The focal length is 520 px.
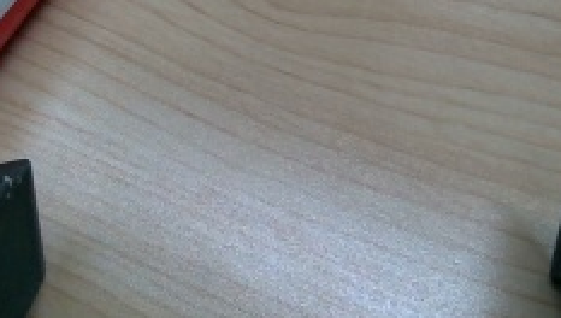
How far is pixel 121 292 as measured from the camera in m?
0.095

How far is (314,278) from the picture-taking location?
9.8cm

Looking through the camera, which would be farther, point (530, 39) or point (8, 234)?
point (530, 39)

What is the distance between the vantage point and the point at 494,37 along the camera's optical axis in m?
0.124

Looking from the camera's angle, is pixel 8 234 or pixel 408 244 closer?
pixel 8 234

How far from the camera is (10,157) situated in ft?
0.346

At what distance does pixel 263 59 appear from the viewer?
0.387ft

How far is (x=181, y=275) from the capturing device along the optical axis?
97 millimetres

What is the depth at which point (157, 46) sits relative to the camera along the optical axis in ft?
0.388

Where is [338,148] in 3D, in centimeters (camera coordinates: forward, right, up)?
(11.0, 1.2, 0.2)

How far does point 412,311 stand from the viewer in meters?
0.097

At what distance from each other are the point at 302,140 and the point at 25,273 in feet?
0.191

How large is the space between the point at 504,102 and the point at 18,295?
4.00 inches

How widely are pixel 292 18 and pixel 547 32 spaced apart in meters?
0.059

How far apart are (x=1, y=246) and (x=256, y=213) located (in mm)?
48

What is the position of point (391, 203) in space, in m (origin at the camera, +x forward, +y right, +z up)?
(0.105, 0.022, -0.009)

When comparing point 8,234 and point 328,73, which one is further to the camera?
point 328,73

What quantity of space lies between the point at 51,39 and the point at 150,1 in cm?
2.5

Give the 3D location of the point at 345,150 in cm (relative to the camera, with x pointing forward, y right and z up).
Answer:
(11.0, 1.3, 0.2)

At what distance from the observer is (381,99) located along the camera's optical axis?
115mm

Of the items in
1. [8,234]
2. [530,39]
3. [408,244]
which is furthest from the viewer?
[530,39]

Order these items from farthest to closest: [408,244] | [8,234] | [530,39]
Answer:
[530,39]
[408,244]
[8,234]
